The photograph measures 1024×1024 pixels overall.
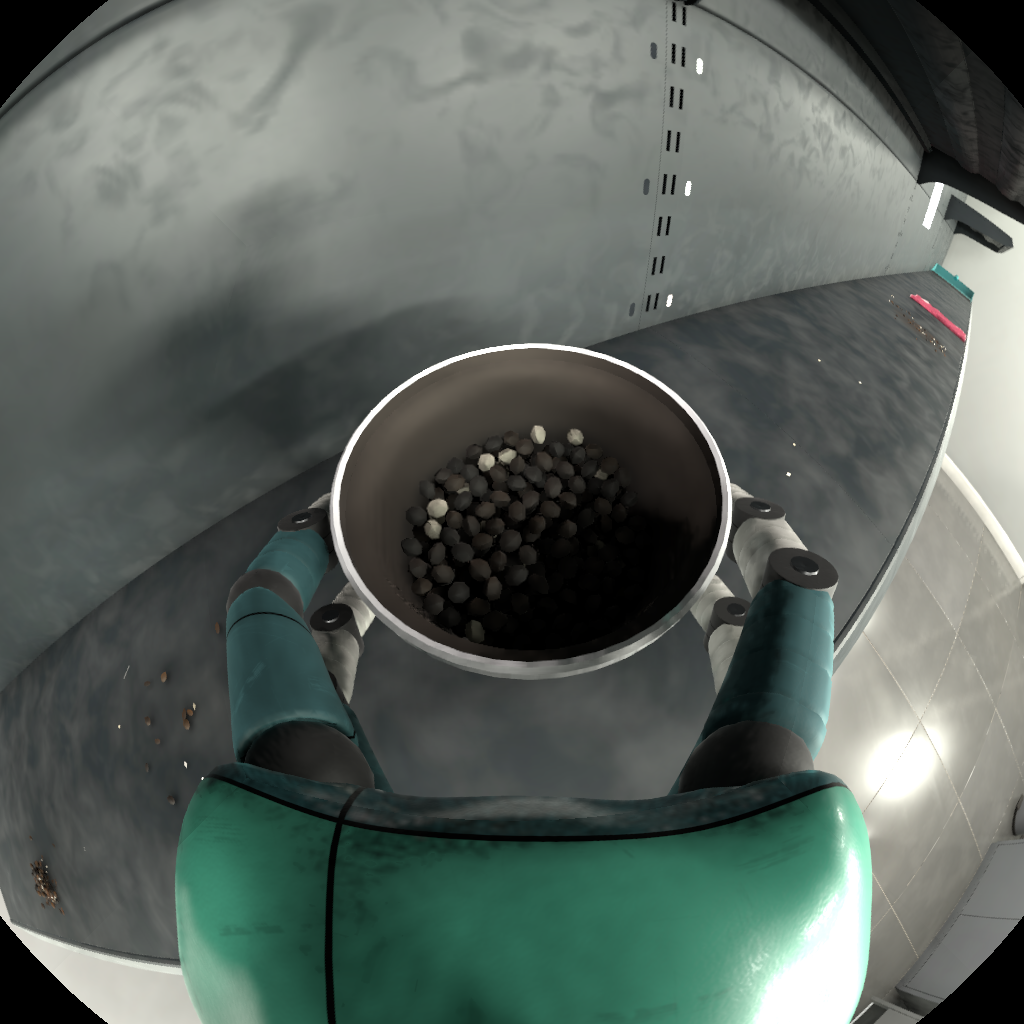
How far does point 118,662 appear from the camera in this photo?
149mm

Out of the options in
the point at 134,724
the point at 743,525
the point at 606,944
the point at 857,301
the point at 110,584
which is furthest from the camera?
the point at 857,301

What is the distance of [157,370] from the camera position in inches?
4.86

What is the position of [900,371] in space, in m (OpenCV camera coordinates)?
(0.445, -0.161, 0.271)

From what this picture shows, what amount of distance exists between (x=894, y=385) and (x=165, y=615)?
647 mm

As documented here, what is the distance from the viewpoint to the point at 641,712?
0.457 feet

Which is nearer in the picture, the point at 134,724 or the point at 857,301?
the point at 134,724

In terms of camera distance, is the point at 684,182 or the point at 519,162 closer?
the point at 519,162

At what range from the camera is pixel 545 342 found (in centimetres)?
25.1

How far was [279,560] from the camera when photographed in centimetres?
8.3

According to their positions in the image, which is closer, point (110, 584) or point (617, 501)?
point (617, 501)

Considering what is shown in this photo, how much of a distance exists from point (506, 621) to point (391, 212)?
0.179 meters

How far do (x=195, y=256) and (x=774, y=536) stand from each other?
0.228m

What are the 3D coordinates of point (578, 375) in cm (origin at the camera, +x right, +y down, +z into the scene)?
(2.2, -4.6, 12.5)

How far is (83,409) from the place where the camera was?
10.4cm

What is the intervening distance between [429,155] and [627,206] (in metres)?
0.134

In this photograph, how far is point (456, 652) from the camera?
7.1 centimetres

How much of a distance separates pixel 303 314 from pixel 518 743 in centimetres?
21.3

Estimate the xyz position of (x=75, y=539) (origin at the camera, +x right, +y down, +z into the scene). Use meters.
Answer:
(-0.273, 0.017, 0.135)

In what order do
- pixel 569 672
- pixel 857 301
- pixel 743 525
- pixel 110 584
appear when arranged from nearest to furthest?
1. pixel 569 672
2. pixel 743 525
3. pixel 110 584
4. pixel 857 301

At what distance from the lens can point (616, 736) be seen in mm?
135

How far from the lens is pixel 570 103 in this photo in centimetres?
12.3

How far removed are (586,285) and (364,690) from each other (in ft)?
0.875
